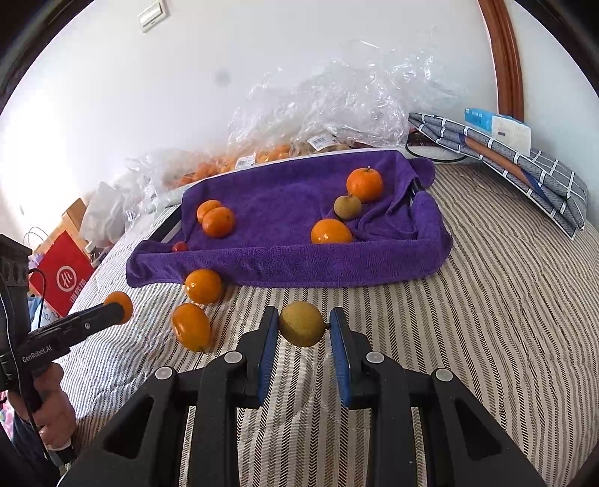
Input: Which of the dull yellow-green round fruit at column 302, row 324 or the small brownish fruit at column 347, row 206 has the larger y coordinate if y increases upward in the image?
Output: The small brownish fruit.
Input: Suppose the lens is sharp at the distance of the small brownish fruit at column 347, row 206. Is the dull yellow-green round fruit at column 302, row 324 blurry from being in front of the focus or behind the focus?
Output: In front of the focus.
